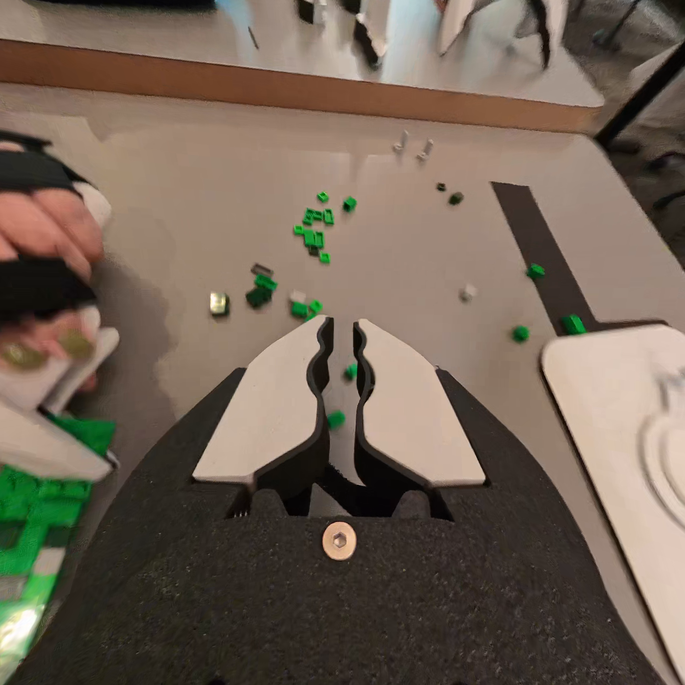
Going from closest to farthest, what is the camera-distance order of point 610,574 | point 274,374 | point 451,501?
point 451,501 < point 274,374 < point 610,574

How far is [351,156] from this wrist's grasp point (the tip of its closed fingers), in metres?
0.234

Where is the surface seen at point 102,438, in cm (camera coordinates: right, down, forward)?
(-10.9, 4.4, 13.1)

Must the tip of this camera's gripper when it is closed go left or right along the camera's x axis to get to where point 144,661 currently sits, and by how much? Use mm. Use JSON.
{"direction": "left", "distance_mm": 26}

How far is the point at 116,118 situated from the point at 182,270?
0.595ft

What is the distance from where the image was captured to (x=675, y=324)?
27.3 centimetres

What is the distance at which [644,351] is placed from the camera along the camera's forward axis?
9.76 inches

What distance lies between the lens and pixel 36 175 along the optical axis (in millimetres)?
130

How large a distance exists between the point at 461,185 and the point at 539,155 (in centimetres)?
13.5

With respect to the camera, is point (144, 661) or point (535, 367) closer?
point (144, 661)

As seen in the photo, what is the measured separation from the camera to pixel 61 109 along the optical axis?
0.257m

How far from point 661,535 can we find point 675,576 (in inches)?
0.87

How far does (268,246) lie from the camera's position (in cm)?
23.5

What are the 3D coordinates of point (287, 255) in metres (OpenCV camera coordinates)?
(-0.045, -0.071, 0.235)

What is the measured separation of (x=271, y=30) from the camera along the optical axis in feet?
1.007

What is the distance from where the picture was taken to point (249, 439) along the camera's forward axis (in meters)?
0.071

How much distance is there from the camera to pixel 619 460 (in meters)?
0.206

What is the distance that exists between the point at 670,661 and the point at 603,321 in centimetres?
23.0

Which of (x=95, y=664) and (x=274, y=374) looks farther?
(x=274, y=374)

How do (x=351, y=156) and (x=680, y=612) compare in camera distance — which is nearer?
(x=680, y=612)

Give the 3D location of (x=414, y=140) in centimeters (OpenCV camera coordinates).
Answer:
(8.0, -22.6, 32.0)

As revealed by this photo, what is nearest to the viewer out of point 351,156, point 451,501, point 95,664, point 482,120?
point 95,664

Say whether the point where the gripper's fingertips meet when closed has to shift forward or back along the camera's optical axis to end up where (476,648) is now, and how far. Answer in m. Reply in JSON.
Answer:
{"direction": "back", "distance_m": 0.104}

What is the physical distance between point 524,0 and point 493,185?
0.414m

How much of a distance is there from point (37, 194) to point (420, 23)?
1.592ft

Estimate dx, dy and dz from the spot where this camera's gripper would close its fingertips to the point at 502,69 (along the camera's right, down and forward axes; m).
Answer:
(0.199, -0.329, 0.213)

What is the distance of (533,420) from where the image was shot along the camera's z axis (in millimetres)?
213
